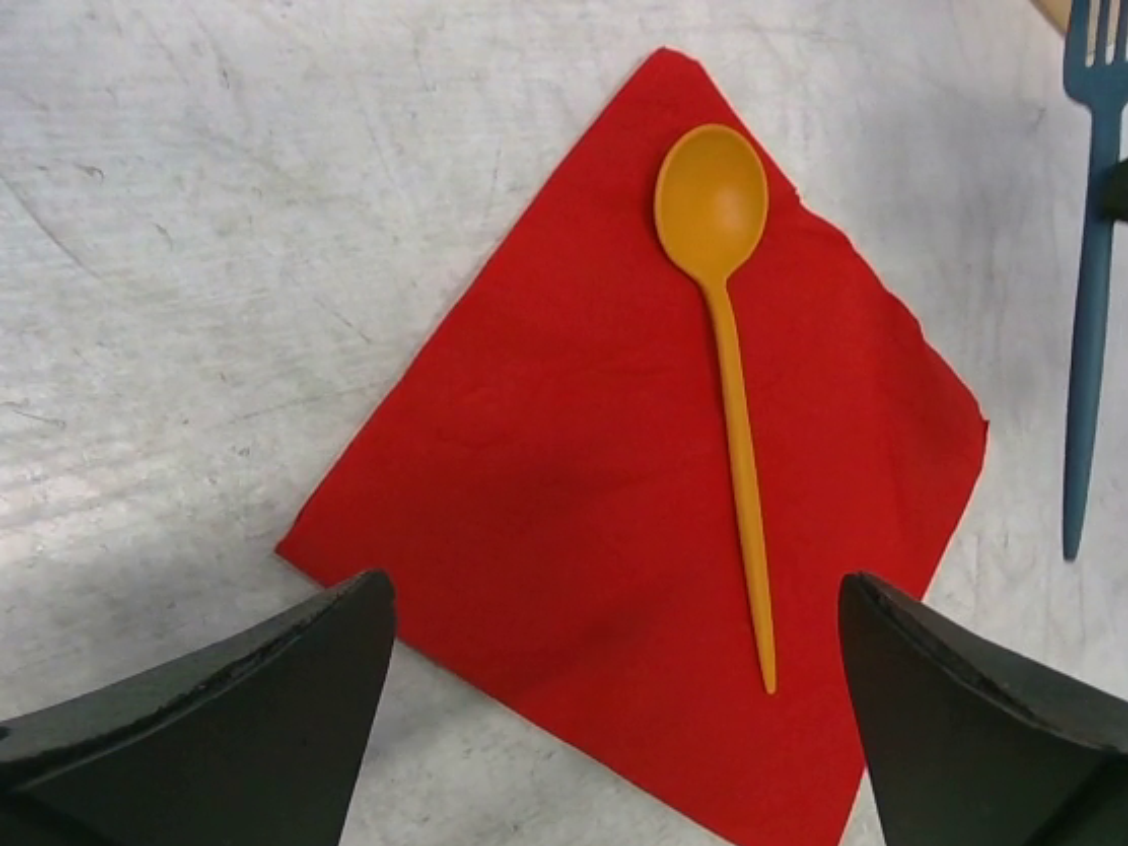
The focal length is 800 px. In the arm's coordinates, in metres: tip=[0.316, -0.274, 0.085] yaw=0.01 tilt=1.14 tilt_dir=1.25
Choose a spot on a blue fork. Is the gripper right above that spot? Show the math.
Blue fork: at (1102, 86)
Spot straight below the gripper: (475, 592)
Gap right in the image: about 0.133 m
Gap up in the image: about 0.139 m
Image right, in the arm's axes = (cos(yaw), sin(yaw)) = (cos(0.01), sin(0.01)) = (1.000, 0.010)
Image up, in the arm's axes = (-sin(yaw), cos(yaw)) = (-0.010, 1.000)
Move = gap right * image right + gap up * image up = 0.133 * (1.000, 0.010) + 0.139 * (-0.010, 1.000) = (0.132, 0.140) m
New position = tip + move = (0.316, -0.274) + (0.132, 0.140) = (0.448, -0.134) m
Distance to move = sqrt(0.132^2 + 0.140^2) = 0.192 m
Lined up (within 0.02 m)? 0.192 >= 0.02, so no
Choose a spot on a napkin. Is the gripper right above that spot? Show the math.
Napkin: at (534, 485)
Spot straight below the gripper: (475, 592)
Gap right in the image: about 0.015 m
Gap up in the image: about 0.029 m
Image right, in the arm's axes = (cos(yaw), sin(yaw)) = (cos(0.01), sin(0.01)) = (1.000, 0.010)
Image up, in the arm's axes = (-sin(yaw), cos(yaw)) = (-0.010, 1.000)
Move = gap right * image right + gap up * image up = 0.015 * (1.000, 0.010) + 0.029 * (-0.010, 1.000) = (0.015, 0.029) m
New position = tip + move = (0.316, -0.274) + (0.015, 0.029) = (0.331, -0.245) m
Distance to move = sqrt(0.015^2 + 0.029^2) = 0.033 m
Lined up (within 0.02 m)? 0.033 >= 0.02, so no
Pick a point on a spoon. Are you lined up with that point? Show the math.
Spoon: at (711, 193)
Spot straight below the gripper: (475, 592)
Gap right in the image: about 0.065 m
Gap up in the image: about 0.123 m
Image right, in the arm's axes = (cos(yaw), sin(yaw)) = (cos(0.01), sin(0.01)) = (1.000, 0.010)
Image up, in the arm's axes = (-sin(yaw), cos(yaw)) = (-0.010, 1.000)
Move = gap right * image right + gap up * image up = 0.065 * (1.000, 0.010) + 0.123 * (-0.010, 1.000) = (0.064, 0.124) m
New position = tip + move = (0.316, -0.274) + (0.064, 0.124) = (0.380, -0.150) m
Distance to move = sqrt(0.064^2 + 0.124^2) = 0.140 m
Lined up (within 0.02 m)? 0.140 >= 0.02, so no
